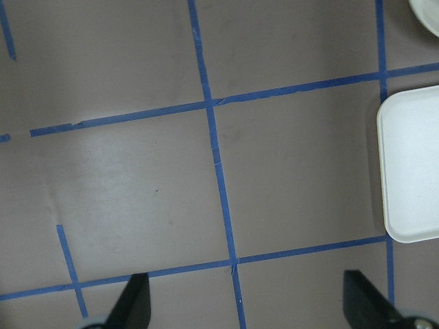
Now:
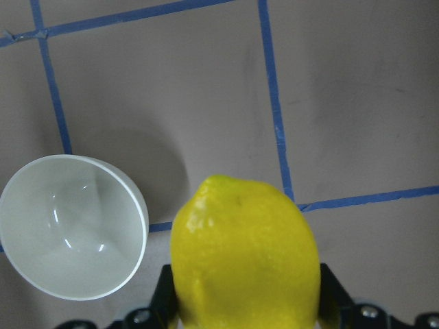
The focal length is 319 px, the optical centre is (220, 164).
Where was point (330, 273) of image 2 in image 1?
on the gripper
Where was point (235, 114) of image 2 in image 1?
[158, 17]
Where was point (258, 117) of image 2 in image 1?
[177, 20]
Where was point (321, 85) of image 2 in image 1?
out of view
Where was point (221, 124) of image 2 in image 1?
[146, 26]
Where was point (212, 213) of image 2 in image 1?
moved
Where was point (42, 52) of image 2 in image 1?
out of view
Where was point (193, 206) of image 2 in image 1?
moved
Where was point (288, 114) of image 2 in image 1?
[203, 17]
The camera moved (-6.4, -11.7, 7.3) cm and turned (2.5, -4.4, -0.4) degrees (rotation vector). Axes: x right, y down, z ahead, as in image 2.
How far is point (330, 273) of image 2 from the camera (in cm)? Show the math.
Same point in image 1: it moves with the camera, so can't triangulate
Depth ≈ 13.9 cm
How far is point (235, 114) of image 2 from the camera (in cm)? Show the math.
Same point in image 1: (158, 17)
Lens distortion: small
With the camera's turn undone = (158, 17) rotated by (-2.5, 4.4, 0.4) degrees = (185, 35)
Shift in y = 35 − 114 = -79 px
Pixels from centre = 35 − 164 = -129 px
Depth = (focal length × move down − pixels from centre × move ahead) / shift = (319 × (-11.7) − (-129) × 7.3) / (-79) = (-3732.3 − (-941.7)) / (-79) = -2790.6 / (-79) = 35.3 cm
